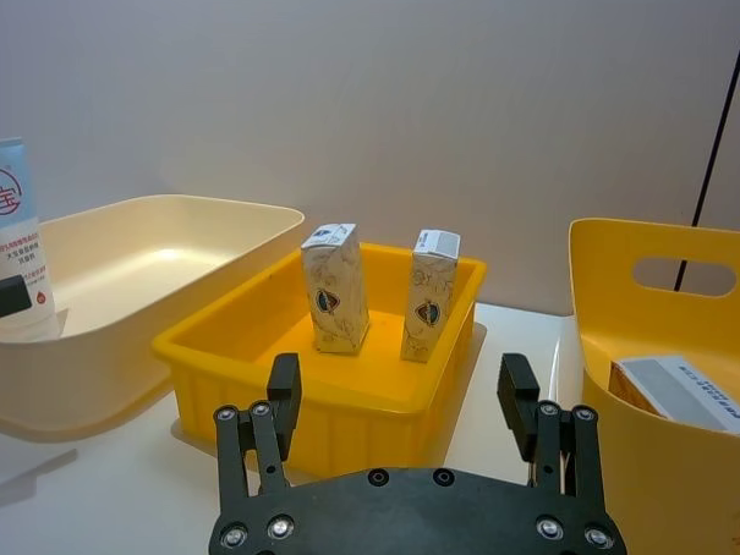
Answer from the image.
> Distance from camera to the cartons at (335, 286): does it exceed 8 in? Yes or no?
Yes.
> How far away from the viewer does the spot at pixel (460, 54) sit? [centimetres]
45.3 cm.
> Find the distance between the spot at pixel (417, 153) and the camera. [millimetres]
502 mm.
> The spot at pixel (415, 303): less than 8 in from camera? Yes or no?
No.
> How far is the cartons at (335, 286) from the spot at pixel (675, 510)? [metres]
0.265 m.
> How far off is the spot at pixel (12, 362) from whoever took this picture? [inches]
11.5 in.
